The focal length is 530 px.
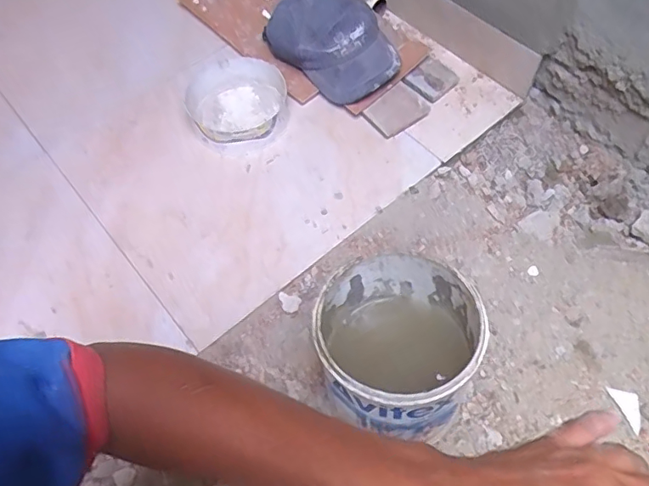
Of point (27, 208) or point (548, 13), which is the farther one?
point (27, 208)

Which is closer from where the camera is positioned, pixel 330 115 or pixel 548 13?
pixel 548 13

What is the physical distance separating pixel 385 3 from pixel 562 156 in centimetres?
43.5

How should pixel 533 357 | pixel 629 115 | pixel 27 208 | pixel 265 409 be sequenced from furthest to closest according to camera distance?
pixel 27 208, pixel 629 115, pixel 533 357, pixel 265 409

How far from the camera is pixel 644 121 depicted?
2.574 ft

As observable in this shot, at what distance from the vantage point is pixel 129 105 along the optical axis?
1.026 meters

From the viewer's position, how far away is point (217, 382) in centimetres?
31.4

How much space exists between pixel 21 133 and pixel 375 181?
25.37 inches

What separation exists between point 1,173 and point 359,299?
2.267ft

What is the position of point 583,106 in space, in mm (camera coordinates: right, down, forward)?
(411, -216, 848)

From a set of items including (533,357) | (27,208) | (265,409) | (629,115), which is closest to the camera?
(265,409)

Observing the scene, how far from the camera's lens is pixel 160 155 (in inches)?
37.50

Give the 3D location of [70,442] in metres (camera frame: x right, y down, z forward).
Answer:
(-0.139, 0.109, 0.293)

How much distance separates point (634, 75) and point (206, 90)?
26.01 inches

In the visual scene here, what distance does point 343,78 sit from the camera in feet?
2.950

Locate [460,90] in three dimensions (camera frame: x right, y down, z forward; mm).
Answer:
(236, -264, 926)

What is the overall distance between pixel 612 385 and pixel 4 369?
678mm

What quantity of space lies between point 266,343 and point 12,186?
0.538 metres

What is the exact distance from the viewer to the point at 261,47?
99.7 centimetres

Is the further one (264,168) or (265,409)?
(264,168)

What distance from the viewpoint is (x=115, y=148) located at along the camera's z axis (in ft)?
3.100

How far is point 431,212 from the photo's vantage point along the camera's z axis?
2.750 ft

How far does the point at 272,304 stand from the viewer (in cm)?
78.3
